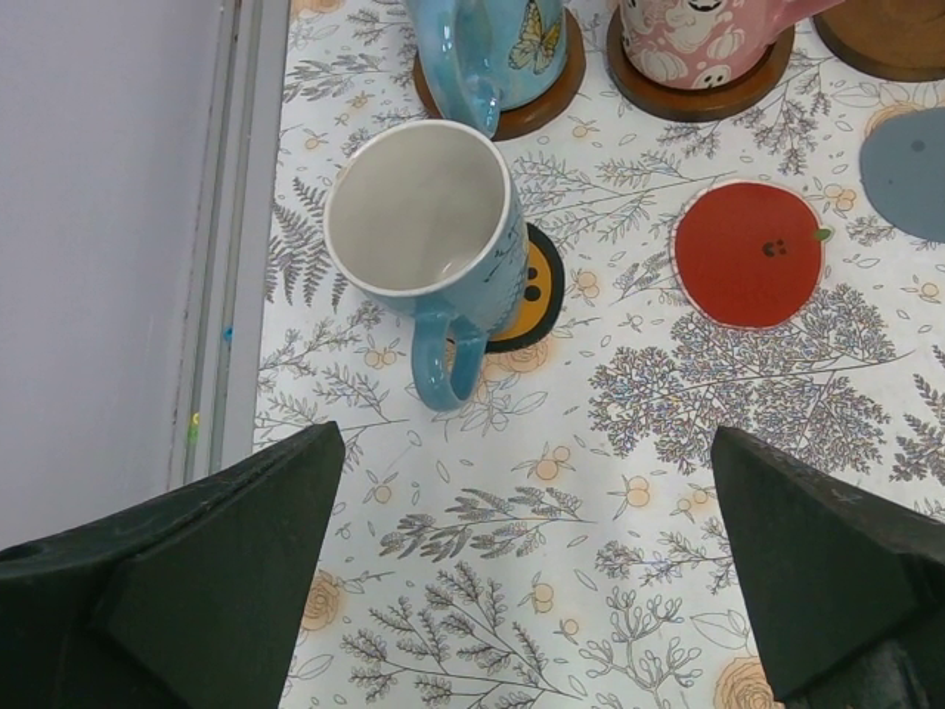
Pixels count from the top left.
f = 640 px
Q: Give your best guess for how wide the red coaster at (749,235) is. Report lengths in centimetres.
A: around 7.8 centimeters
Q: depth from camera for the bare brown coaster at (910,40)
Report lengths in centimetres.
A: around 35.4 centimeters
